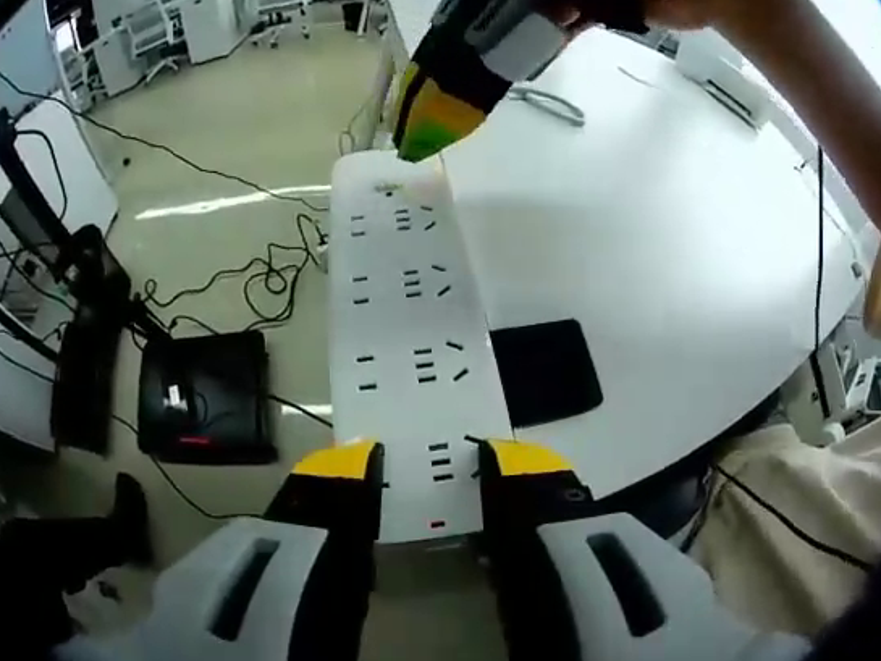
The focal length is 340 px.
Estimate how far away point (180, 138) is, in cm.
146.0
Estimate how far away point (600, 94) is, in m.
0.381
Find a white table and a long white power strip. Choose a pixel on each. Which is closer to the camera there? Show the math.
White table: pixel (665, 249), depth ≈ 21.8 cm
Long white power strip: pixel (414, 330), depth ≈ 15.0 cm
Compare the depths: 15.0 < 21.8
Closer to the camera: long white power strip
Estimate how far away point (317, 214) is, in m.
1.181
